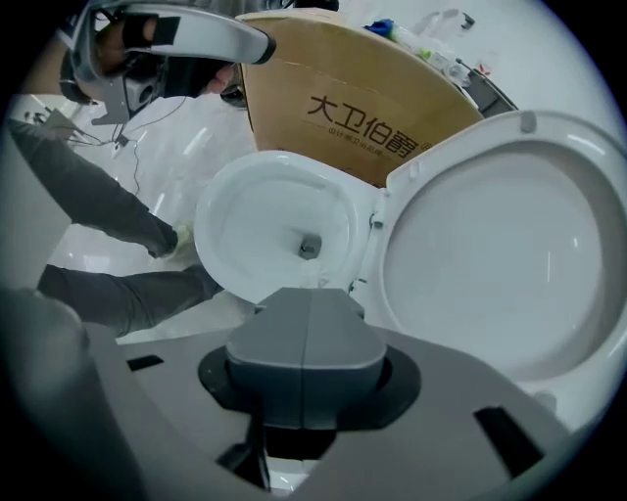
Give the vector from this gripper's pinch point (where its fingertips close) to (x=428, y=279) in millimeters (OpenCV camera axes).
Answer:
(149, -15, 48)

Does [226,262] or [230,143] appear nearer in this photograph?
[226,262]

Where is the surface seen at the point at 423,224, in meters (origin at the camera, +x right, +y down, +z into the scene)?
(0.163, -0.036, 0.188)

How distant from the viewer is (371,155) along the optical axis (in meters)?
0.437

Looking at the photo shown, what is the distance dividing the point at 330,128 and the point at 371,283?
46.7cm

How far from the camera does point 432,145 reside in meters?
0.304

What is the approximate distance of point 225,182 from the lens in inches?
11.83

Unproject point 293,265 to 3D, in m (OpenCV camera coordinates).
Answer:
(-0.064, 0.054, 0.459)

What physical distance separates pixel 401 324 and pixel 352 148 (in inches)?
20.57

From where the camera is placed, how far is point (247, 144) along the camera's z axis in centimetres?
70.1

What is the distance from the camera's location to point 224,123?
0.691 meters

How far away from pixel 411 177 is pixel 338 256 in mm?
257

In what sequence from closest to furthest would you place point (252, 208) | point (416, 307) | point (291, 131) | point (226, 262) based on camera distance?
point (416, 307) < point (226, 262) < point (252, 208) < point (291, 131)

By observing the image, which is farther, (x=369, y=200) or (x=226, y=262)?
(x=369, y=200)

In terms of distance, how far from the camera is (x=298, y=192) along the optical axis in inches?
15.95

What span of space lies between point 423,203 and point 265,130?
0.589 m

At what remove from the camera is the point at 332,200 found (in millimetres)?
397

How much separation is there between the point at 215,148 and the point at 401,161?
951mm

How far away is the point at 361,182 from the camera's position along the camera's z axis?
345 millimetres

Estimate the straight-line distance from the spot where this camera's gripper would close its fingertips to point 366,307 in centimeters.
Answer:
16.3

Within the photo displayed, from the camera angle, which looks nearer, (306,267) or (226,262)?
(226,262)

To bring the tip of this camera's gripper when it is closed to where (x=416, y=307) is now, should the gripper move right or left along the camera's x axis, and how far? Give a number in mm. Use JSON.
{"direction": "right", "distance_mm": 133}

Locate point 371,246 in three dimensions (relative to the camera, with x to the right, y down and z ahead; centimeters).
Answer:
(12.5, -0.5, 30.7)

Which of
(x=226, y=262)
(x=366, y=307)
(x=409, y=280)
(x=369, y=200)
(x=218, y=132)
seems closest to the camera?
(x=409, y=280)

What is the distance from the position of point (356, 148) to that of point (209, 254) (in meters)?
0.533

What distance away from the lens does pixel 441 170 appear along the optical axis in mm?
161

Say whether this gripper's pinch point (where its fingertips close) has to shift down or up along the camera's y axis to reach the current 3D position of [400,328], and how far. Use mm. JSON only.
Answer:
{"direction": "down", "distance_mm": 44}
